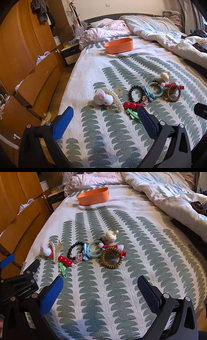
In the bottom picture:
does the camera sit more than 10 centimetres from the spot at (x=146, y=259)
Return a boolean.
true
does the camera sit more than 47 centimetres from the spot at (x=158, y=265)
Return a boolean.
false
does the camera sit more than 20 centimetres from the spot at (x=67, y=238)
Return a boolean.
true
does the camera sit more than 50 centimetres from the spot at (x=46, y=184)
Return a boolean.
true
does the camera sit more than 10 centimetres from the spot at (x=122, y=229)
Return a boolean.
true
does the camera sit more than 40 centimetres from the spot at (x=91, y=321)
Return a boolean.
false
